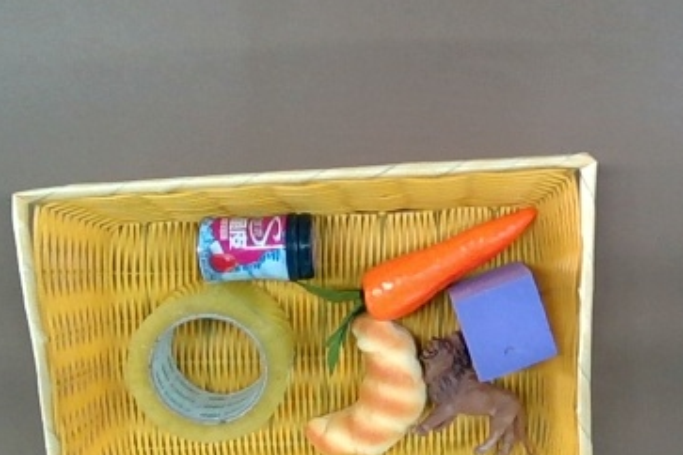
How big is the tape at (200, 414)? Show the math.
Physical span ~ 11.4 cm
Edges: (127, 361), (292, 361)
Span in the image = 292 - 127 = 165 px
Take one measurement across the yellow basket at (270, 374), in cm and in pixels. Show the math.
Physical span ~ 38.0 cm
Edges: (41, 388), (589, 355)
Span in the image = sqrt((589 - 41)**2 + (388 - 355)**2) = 549 px
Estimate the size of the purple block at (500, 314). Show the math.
Physical span ~ 7.3 cm
Edges: (486, 273), (520, 369)
Span in the image = sqrt((520 - 486)**2 + (369 - 273)**2) = 102 px
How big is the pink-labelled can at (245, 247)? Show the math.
Physical span ~ 7.8 cm
Edges: (198, 249), (312, 246)
Span in the image = sqrt((312 - 198)**2 + (249 - 246)**2) = 114 px
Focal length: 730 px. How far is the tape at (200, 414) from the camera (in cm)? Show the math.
Depth = focal length * physical span / span in the image = 730 * 11.4 / 165 = 50.4 cm
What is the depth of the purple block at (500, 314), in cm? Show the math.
Depth = focal length * physical span / span in the image = 730 * 7.3 / 102 = 52.2 cm
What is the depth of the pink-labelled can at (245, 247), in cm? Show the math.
Depth = focal length * physical span / span in the image = 730 * 7.8 / 114 = 49.9 cm
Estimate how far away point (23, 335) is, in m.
0.551
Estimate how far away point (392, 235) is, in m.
0.555
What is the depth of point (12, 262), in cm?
54.2
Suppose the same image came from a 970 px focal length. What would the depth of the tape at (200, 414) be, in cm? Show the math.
Depth = focal length * physical span / span in the image = 970 * 11.4 / 165 = 67.0 cm
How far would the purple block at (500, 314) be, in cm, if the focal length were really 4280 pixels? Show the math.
Depth = focal length * physical span / span in the image = 4280 * 7.3 / 102 = 306.3 cm
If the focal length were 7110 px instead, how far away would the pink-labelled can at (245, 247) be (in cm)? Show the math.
Depth = focal length * physical span / span in the image = 7110 * 7.8 / 114 = 486.5 cm
